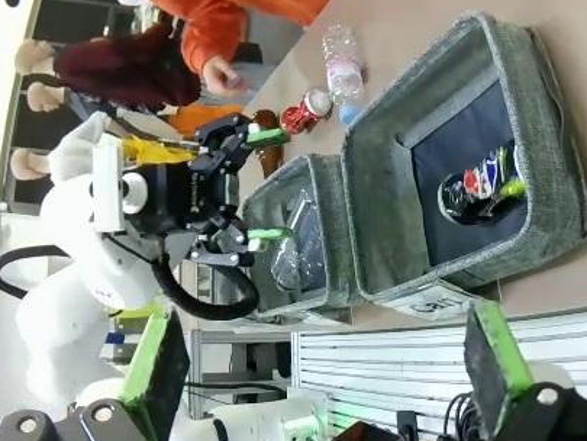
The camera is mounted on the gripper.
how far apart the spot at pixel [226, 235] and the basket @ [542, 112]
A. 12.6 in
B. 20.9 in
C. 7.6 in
A
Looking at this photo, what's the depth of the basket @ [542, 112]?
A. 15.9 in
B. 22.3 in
A
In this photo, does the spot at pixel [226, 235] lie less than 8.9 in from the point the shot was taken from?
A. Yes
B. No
B
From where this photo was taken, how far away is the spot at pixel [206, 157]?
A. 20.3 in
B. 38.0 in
A
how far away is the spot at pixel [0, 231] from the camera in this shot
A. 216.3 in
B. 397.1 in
A
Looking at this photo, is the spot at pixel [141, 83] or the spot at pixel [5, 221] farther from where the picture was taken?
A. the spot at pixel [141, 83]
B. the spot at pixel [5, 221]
B
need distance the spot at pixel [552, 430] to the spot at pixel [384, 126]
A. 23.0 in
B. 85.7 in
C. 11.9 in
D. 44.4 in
A
